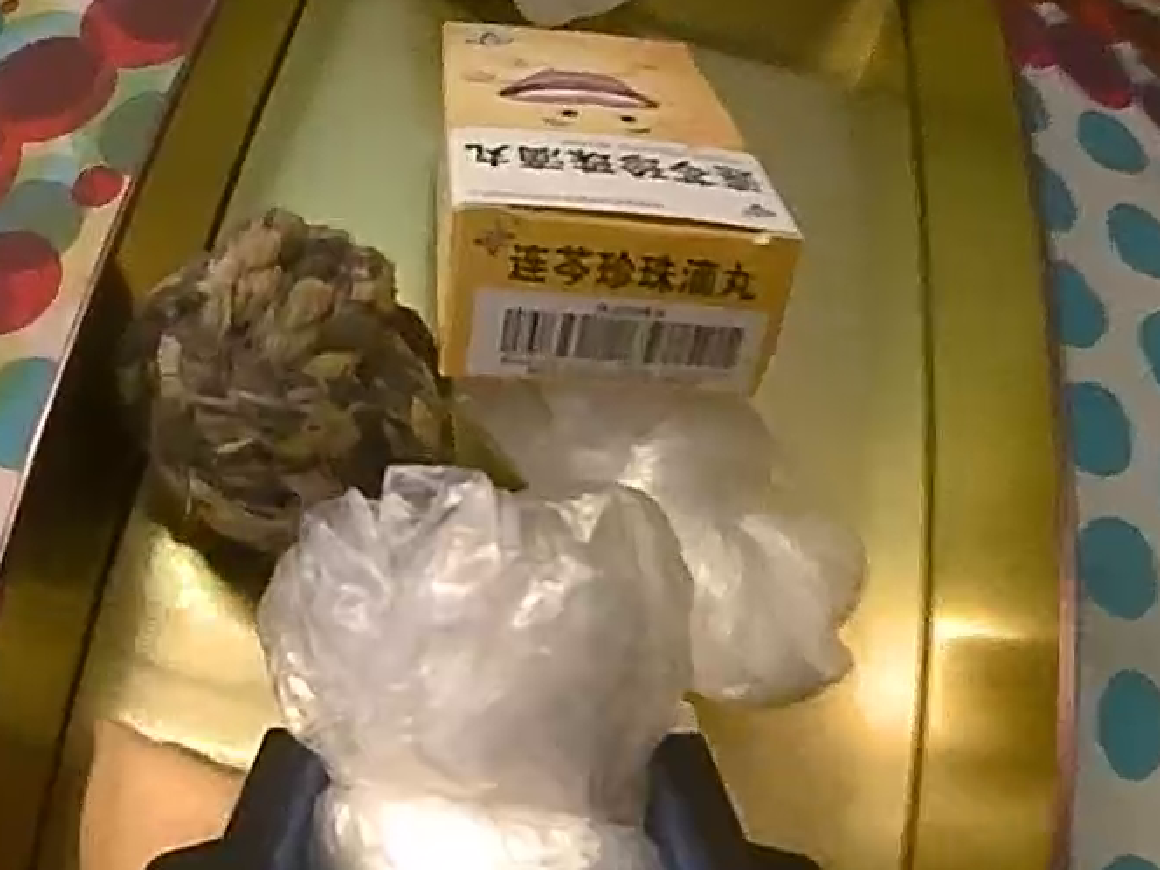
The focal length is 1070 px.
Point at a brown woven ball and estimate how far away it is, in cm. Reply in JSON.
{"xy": [280, 381], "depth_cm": 14.4}
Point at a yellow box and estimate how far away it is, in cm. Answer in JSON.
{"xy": [608, 224], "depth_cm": 14.2}
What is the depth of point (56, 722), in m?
0.161
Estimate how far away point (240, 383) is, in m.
0.143
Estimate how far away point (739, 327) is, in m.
0.152
